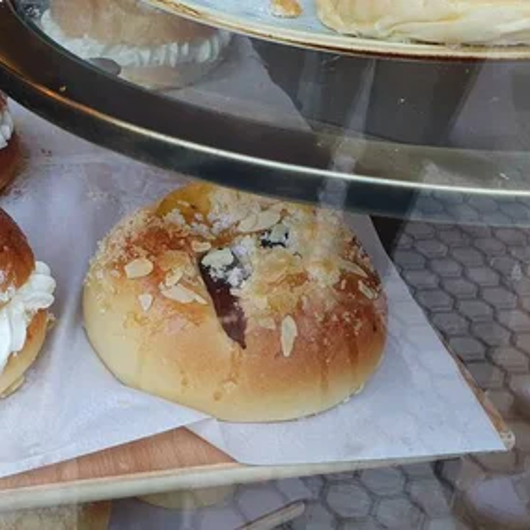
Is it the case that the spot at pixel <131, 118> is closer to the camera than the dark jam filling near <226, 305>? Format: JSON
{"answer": true}

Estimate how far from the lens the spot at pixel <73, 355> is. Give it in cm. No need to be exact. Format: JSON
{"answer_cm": 52}

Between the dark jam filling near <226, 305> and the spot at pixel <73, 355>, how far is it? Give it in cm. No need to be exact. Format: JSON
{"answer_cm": 6}

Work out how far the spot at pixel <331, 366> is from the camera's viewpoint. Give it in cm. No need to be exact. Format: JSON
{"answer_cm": 49}

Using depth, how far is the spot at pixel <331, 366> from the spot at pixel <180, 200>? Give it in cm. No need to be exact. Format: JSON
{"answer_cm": 9}

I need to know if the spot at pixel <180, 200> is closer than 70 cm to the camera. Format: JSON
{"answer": true}

